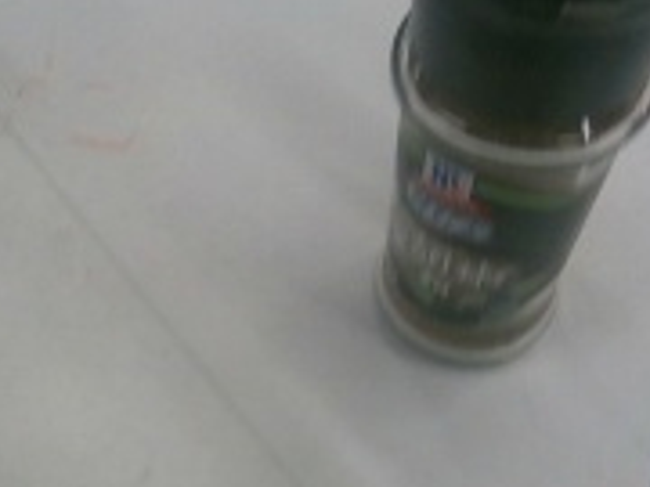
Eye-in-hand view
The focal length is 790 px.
I need the actual distance from pixel column 34, row 124 to pixel column 182, row 131, not the on-screen one. [meters] Leave out the unit. Answer: 0.047
ok so pixel column 261, row 308 and pixel column 503, row 63, which one is further away from the camera in this shot Answer: pixel column 261, row 308
Measure how much further back pixel column 182, row 131 is relative to pixel column 254, row 427. [meters] Leave out the unit. Answer: 0.052
Determine the distance from pixel column 254, row 427 to pixel column 261, row 308. [meters] Leave out the unit. Answer: 0.032
Please report the distance between the lens and pixel column 34, row 124. [meters] Leave out the unit. Answer: 0.234
